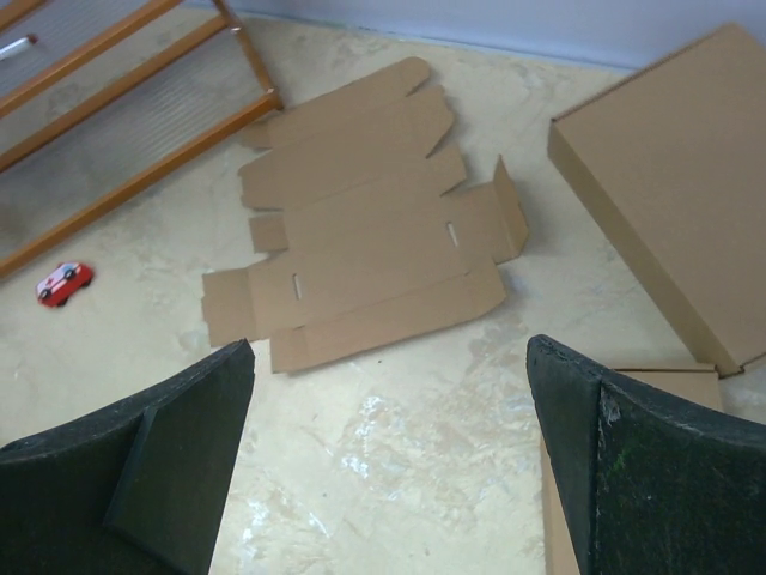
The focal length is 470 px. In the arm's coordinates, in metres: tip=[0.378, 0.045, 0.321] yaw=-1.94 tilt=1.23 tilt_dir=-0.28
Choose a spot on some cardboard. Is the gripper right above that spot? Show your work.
Cardboard: at (661, 155)
Going straight down, the gripper lands at: (472, 414)
Error right in the picture ≈ 0.178 m
Error up in the picture ≈ 0.205 m
Picture right, in the arm's axes = (cos(yaw), sin(yaw)) = (cos(-1.94), sin(-1.94)) = (-0.361, -0.933)
Picture up, in the arm's axes = (-sin(yaw), cos(yaw)) = (0.933, -0.361)
Move = error right · picture right + error up · picture up = 0.178 · (-0.361, -0.933) + 0.205 · (0.933, -0.361) = (0.127, -0.240) m
New position = tip + move = (0.378, 0.045) + (0.127, -0.240) = (0.505, -0.195) m
Length of the move = √(0.127² + (-0.240)²) = 0.272 m
Lined up (within 0.02 m)? 0.272 ≥ 0.02, so no
